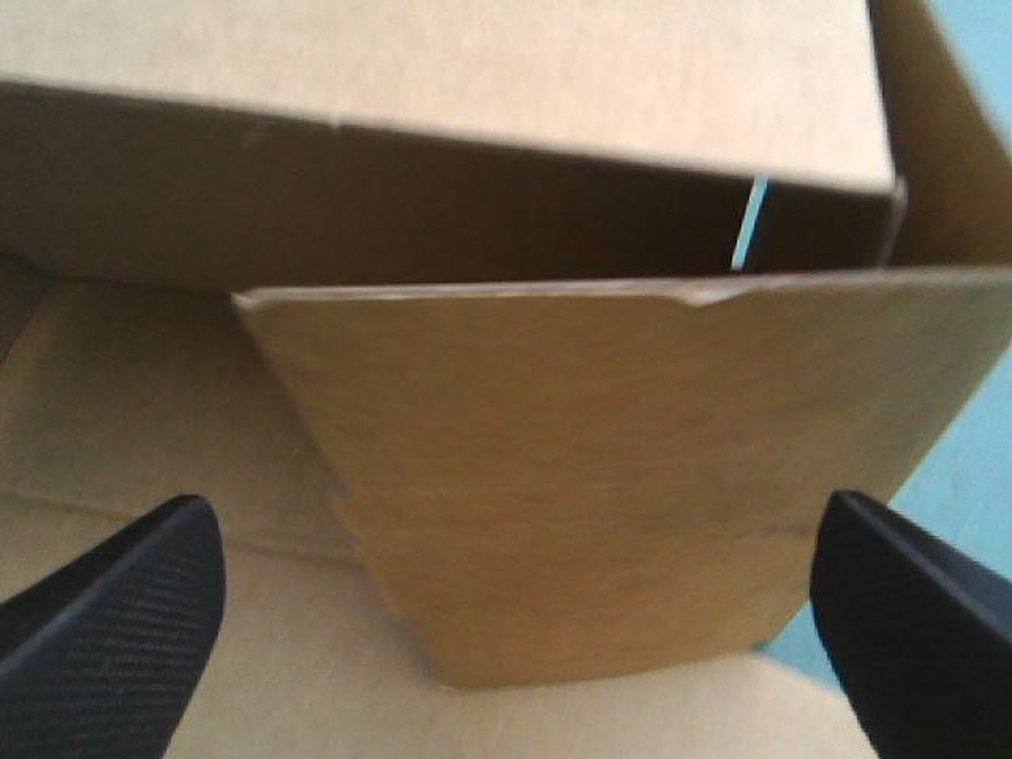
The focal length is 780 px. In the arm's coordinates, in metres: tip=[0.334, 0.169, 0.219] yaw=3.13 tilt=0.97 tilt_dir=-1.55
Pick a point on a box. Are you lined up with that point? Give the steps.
Box: at (100, 370)
Where the gripper would land if it went straight down: (519, 709)
Offset right in the image: about -0.165 m
Offset up in the image: about 0.120 m
Image right, in the arm's axes = (cos(yaw), sin(yaw)) = (cos(3.13), sin(3.13)) = (-1.000, 0.012)
Image up, in the arm's axes = (-sin(yaw), cos(yaw)) = (-0.012, -1.000)
Move = offset right * image right + offset up * image up = -0.165 * (-1.000, 0.012) + 0.120 * (-0.012, -1.000) = (0.164, -0.122) m
Target = tip + move = (0.334, 0.169) + (0.164, -0.122) = (0.498, 0.047) m
Distance to move = sqrt(0.164^2 + (-0.122)^2) = 0.204 m
Lined up (within 0.02 m)? 0.204 >= 0.02, so no
